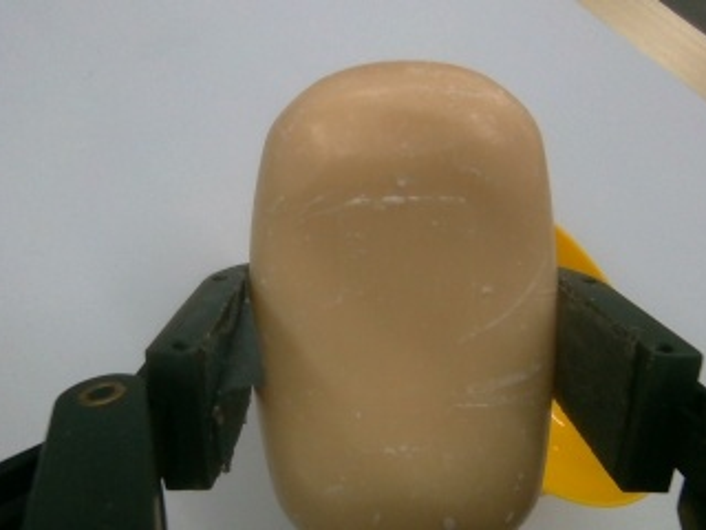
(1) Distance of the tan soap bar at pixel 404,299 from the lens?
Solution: About 8.0 cm.
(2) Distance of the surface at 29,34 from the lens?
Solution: About 23.6 cm.
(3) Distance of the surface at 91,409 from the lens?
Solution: About 6.1 cm.
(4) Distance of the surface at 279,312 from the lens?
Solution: About 8.4 cm.
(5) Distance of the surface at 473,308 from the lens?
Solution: About 8.1 cm.
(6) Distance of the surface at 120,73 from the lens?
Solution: About 23.5 cm.
